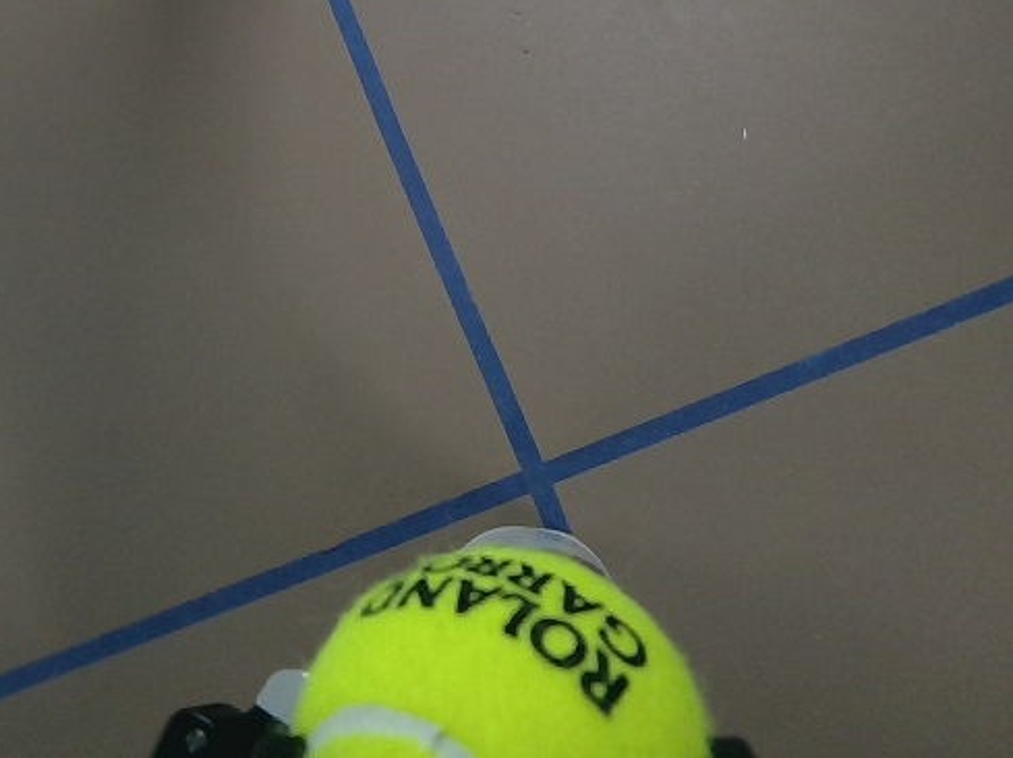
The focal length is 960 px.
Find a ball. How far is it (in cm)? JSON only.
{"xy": [510, 676], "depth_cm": 13.7}
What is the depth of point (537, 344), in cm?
42.7
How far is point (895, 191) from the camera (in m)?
0.415
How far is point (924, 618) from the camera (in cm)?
37.4
